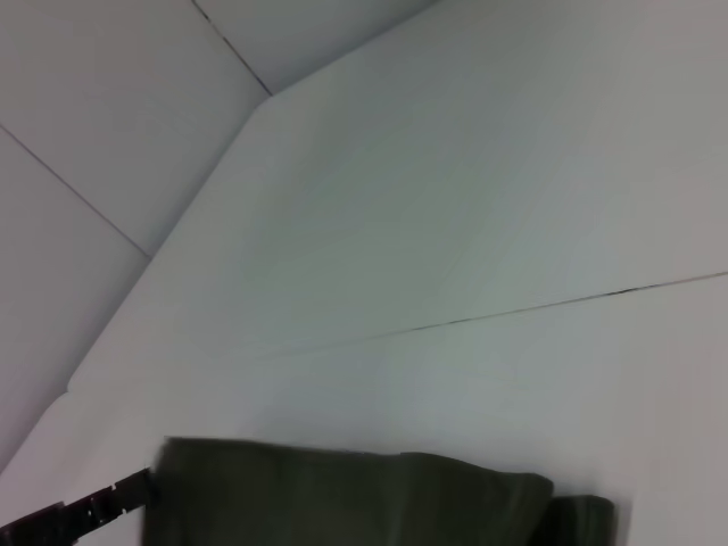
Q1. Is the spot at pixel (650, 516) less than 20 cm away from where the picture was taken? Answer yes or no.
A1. no

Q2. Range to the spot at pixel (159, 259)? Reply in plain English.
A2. The spot at pixel (159, 259) lies at roughly 95.8 cm from the camera.

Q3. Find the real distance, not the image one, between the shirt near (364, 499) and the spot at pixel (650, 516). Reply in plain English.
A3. The shirt near (364, 499) and the spot at pixel (650, 516) sit about 15.8 cm from each other.

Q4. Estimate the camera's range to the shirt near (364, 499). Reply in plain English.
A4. The estimated depth of the shirt near (364, 499) from the camera is 39.0 cm.

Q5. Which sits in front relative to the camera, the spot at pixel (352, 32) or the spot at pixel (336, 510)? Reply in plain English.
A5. From the camera's viewpoint, the closer of the spot at pixel (352, 32) and the spot at pixel (336, 510) is the spot at pixel (336, 510).

